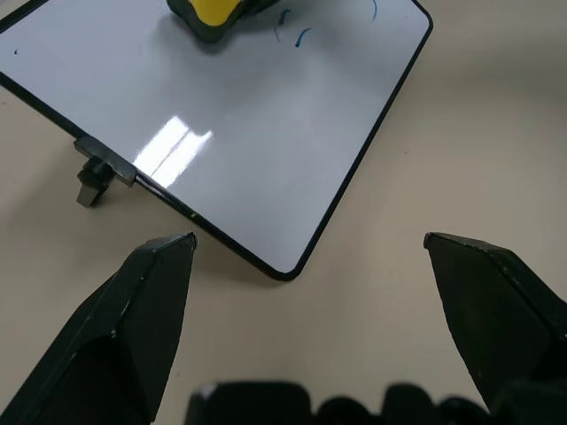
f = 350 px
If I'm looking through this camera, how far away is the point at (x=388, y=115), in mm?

The camera is 261 millimetres from the point at (x=388, y=115).

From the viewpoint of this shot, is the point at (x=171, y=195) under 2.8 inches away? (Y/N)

N

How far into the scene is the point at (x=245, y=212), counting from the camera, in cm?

Somewhere near 19.4 centimetres.

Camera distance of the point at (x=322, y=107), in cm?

Somewhere near 23.4 centimetres.

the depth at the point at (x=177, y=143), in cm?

Somewhere near 18.4 centimetres.

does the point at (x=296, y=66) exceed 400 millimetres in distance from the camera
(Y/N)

N

